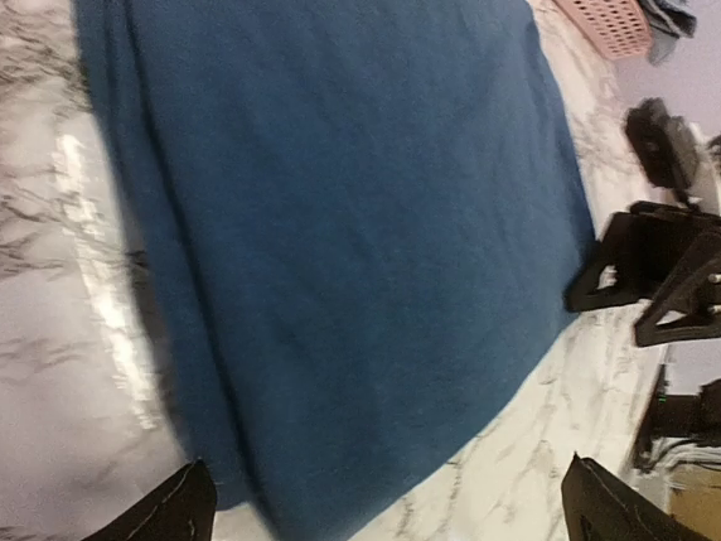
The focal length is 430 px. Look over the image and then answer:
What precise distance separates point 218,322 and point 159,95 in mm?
66

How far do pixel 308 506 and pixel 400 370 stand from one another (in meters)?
0.059

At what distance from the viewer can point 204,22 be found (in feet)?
0.366

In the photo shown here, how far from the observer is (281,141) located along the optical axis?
128 millimetres

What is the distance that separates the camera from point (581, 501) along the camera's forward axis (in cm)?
7.9

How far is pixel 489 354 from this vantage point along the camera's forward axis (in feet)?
0.613

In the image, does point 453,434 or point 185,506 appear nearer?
point 185,506

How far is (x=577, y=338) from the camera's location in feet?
0.943

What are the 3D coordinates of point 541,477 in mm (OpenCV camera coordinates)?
(116, 135, 237)

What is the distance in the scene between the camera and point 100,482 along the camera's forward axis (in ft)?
0.292

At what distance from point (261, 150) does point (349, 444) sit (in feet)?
0.323

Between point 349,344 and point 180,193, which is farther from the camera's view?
point 349,344

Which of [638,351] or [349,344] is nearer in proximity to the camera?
[349,344]

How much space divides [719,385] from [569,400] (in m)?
0.352

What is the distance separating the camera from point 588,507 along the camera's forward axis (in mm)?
76

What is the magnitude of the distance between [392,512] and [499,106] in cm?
19.8

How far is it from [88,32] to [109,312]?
81mm

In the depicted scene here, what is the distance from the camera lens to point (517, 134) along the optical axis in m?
0.209

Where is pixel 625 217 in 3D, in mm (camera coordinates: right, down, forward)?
(180, -36, 249)

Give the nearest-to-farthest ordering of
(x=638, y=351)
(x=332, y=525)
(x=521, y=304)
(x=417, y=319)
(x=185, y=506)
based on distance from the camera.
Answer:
(x=185, y=506) → (x=332, y=525) → (x=417, y=319) → (x=521, y=304) → (x=638, y=351)

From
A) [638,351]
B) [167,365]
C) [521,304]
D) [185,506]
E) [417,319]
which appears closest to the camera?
[185,506]

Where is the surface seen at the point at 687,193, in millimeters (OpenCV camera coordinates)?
(199, -48, 204)

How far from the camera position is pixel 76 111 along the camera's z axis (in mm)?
94
